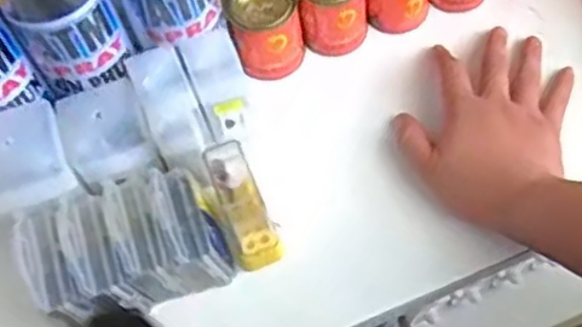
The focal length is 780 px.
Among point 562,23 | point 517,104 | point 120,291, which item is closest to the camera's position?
point 120,291

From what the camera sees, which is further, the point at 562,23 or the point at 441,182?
the point at 562,23

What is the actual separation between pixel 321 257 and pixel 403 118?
0.405ft

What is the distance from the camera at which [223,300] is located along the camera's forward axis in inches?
21.99

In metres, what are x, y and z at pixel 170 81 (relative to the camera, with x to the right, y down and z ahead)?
(-0.081, -0.055, 0.537)

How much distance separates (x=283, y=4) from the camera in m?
0.610

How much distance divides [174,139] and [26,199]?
0.342 ft

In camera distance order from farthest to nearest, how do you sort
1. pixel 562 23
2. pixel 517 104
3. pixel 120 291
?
pixel 562 23 → pixel 517 104 → pixel 120 291

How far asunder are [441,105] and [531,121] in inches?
2.72

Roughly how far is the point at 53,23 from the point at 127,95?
0.066 m

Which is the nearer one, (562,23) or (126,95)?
(126,95)

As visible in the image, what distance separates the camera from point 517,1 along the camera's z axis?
0.668 metres

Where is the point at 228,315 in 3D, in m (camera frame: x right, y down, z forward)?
(-0.043, 0.106, 0.554)

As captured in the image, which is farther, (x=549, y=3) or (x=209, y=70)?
(x=549, y=3)

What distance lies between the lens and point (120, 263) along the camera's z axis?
0.510 metres

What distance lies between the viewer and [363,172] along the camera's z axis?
60.2 centimetres

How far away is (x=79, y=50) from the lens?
0.528 meters

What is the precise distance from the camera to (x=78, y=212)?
541 mm

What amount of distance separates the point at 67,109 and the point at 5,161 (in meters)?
0.050

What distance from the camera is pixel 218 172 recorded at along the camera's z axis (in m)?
0.531

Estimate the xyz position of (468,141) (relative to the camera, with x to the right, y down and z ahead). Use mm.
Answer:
(127, -16, 546)

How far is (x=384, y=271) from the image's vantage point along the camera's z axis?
21.75 inches

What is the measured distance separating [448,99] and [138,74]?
225 mm
